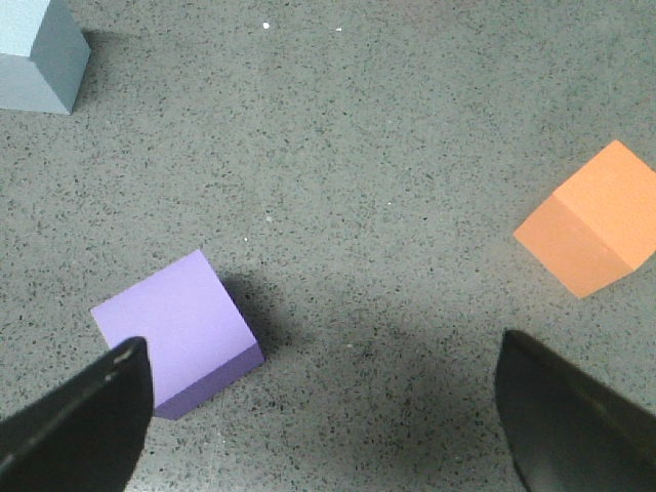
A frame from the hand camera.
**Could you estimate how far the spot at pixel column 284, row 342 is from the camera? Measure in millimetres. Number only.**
310

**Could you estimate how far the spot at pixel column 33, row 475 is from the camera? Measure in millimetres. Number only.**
72

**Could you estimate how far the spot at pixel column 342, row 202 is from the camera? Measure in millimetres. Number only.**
349

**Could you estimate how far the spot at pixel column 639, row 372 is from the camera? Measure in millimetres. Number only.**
314

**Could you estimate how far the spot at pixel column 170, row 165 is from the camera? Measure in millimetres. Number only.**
352

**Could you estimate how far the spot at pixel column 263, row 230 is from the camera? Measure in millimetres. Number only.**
337

